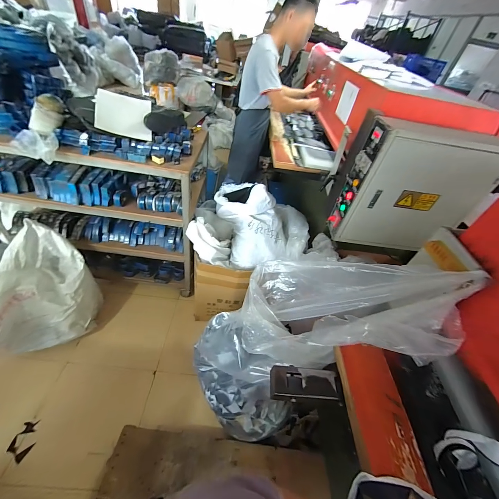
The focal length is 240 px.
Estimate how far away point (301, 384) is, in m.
0.544
